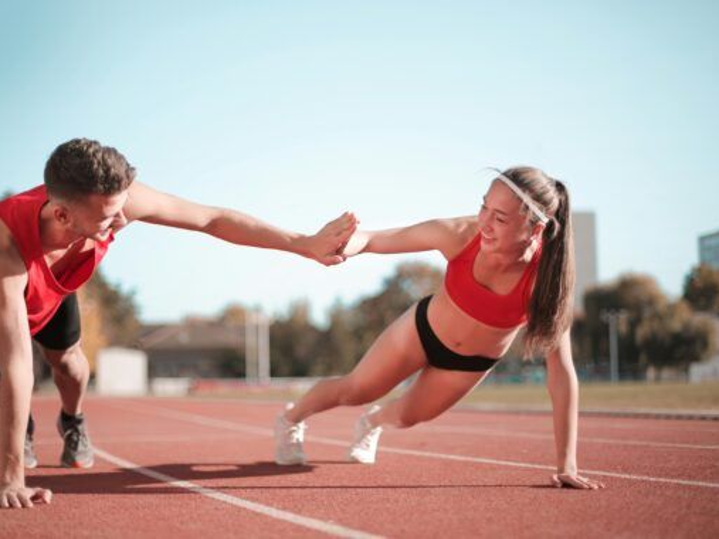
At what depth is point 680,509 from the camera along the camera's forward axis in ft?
11.6

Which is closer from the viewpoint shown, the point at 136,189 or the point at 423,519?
the point at 423,519

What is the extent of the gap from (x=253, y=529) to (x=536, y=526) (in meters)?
1.21

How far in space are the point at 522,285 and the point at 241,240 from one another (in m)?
1.78

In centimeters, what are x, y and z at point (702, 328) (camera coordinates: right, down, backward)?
(2122, 364, -4670)

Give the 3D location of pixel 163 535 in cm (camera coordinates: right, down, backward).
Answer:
(-83, 112, -315)

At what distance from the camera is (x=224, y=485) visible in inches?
183

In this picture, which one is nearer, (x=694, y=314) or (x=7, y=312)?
(x=7, y=312)

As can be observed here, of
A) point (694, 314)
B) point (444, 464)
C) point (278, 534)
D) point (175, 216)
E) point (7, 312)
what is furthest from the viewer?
point (694, 314)

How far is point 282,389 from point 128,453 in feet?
142

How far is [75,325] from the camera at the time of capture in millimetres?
5227

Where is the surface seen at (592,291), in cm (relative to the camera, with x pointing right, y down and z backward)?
(1786, 169, -5786)

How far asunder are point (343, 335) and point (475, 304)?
63.8m

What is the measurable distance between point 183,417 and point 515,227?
11.9m

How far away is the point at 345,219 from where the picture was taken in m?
4.79

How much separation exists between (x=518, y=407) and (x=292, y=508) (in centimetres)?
1220

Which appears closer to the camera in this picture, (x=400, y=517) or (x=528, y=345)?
(x=400, y=517)

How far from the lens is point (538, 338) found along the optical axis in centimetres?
429

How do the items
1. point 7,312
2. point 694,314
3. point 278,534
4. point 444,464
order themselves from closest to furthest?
point 278,534
point 7,312
point 444,464
point 694,314

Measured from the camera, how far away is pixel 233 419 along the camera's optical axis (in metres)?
14.0

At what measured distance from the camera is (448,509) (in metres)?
3.65

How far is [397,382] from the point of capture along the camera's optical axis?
5.07 m

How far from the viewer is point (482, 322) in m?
4.52
